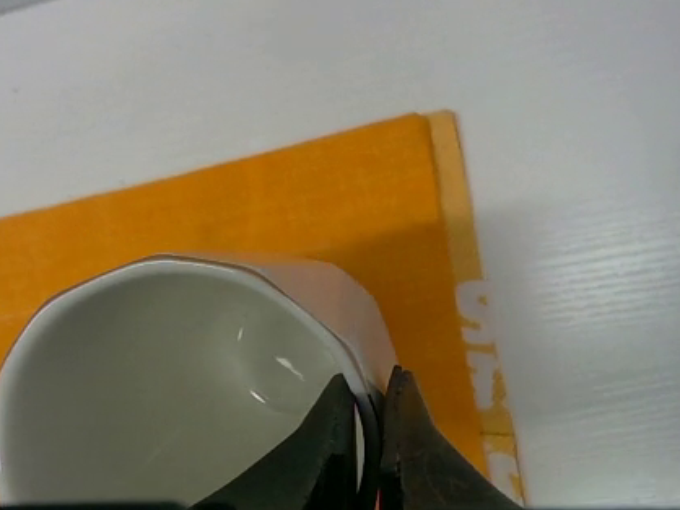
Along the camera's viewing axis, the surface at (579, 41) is 9.9 in out.
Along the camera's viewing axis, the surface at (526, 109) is 10.1 in out.
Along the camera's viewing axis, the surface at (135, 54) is 11.9 in out.
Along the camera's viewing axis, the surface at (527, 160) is 10.1 in out.
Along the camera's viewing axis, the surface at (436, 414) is 10.2 in out.
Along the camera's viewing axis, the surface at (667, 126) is 9.6 in out.
